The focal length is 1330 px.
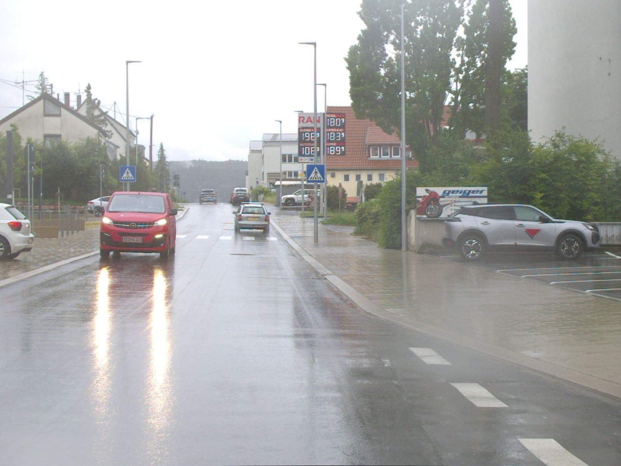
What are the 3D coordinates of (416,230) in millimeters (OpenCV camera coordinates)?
(3383, -85, 42449)

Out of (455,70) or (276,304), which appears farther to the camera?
(455,70)

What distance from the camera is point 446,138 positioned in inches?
2148

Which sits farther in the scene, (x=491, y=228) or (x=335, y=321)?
(x=335, y=321)

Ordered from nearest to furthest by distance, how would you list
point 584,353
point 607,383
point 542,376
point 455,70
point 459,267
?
point 607,383 → point 542,376 → point 584,353 → point 459,267 → point 455,70

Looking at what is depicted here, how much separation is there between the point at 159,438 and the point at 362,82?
4650 cm

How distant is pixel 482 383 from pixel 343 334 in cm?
4108

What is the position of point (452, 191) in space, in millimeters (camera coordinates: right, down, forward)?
(4388, -1285, 41080)

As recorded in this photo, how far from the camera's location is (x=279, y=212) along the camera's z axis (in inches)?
2585

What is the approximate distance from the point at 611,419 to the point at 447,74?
4467 cm

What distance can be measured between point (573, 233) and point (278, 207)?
777 inches

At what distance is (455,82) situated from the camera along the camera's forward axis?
184 feet

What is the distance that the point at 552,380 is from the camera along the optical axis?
1219cm

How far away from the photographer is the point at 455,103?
54431mm

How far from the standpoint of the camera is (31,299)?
1267 inches

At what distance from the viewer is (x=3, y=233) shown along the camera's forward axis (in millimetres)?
31916

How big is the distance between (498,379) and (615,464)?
379 centimetres

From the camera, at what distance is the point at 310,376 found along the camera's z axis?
52.9 m

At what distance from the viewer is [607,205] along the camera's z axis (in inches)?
1606

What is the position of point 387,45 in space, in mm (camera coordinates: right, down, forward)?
(3157, -7700, 54822)

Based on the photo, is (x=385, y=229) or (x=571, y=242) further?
(x=385, y=229)

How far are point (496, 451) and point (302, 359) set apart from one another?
147 feet

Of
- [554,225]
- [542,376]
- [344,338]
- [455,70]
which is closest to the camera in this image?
[542,376]
